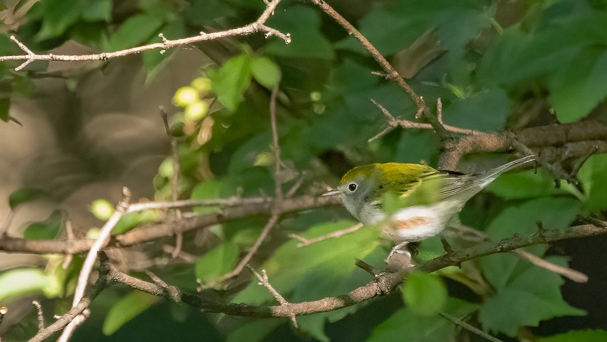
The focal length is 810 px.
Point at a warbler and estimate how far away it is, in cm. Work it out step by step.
Position in the image: (411, 196)
Opposite edges: (325, 194), (534, 159)
Span in pixels = √((534 - 325)² + (194 - 159)²) = 212 px
True span ≈ 11.4 cm
Distance from the camera = focal length · true span / span in pixels = 810 · 11.4 / 212 = 43.6 cm
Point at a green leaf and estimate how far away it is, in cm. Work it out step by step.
Position in the image: (319, 271)
Opposite edges: (235, 301), (378, 239)
Span in pixels = √((378 - 235)² + (301 - 239)²) = 156 px
True span ≈ 9.6 cm
Distance from the camera = focal length · true span / span in pixels = 810 · 9.6 / 156 = 49.8 cm
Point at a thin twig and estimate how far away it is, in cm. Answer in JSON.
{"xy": [355, 293], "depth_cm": 39.1}
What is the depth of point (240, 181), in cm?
65.6
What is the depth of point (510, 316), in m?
0.558
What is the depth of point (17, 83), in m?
0.701
